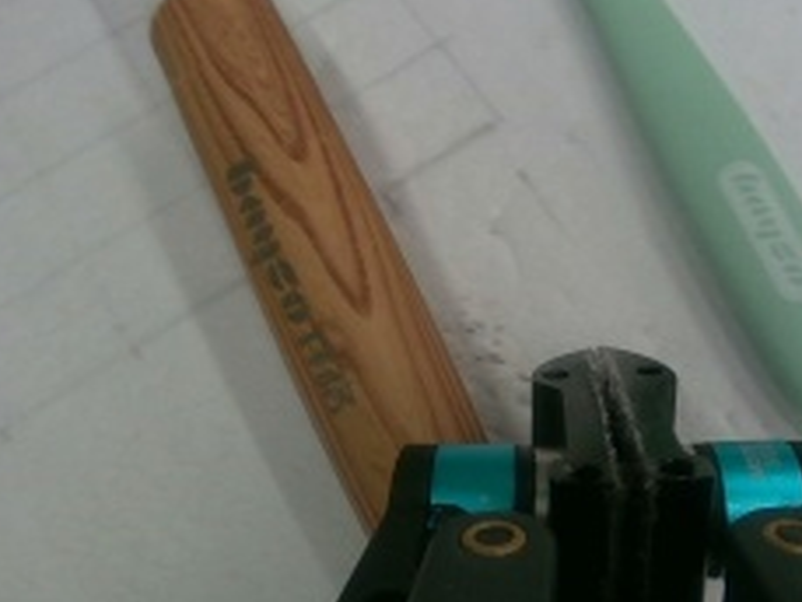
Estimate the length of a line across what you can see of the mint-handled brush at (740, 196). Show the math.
Physical span ~ 1.6 cm
Edge pixels: (692, 222), (782, 175)
Span in pixels = sqrt((782 - 692)**2 + (222 - 175)**2) = 102 px
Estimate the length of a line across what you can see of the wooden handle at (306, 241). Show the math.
Physical span ~ 2.1 cm
Edge pixels: (249, 268), (376, 209)
Span in pixels = sqrt((376 - 249)**2 + (268 - 209)**2) = 140 px
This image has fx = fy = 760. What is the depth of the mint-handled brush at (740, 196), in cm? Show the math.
Depth = focal length * physical span / span in pixels = 760 * 1.6 / 102 = 11.9 cm
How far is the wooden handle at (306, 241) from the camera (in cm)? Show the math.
Depth = focal length * physical span / span in pixels = 760 * 2.1 / 140 = 11.4 cm
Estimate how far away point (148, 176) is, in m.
0.131
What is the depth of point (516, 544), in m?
0.070
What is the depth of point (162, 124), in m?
0.134
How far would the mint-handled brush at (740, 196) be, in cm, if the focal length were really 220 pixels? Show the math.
Depth = focal length * physical span / span in pixels = 220 * 1.6 / 102 = 3.5 cm
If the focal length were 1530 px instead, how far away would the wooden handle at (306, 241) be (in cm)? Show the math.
Depth = focal length * physical span / span in pixels = 1530 * 2.1 / 140 = 22.9 cm
